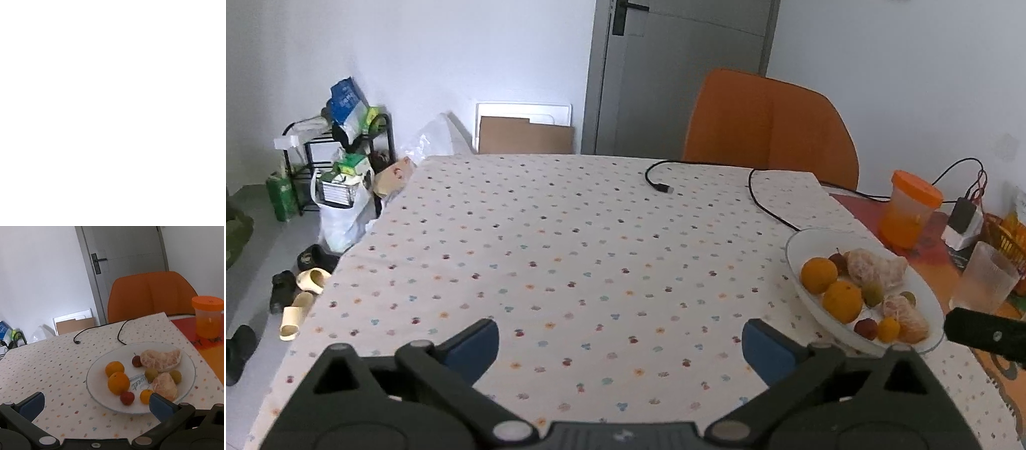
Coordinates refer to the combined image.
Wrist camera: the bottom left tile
The small red fruit at column 127, row 397 width, in inches? Roughly is fine. Format: JSON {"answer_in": 1}
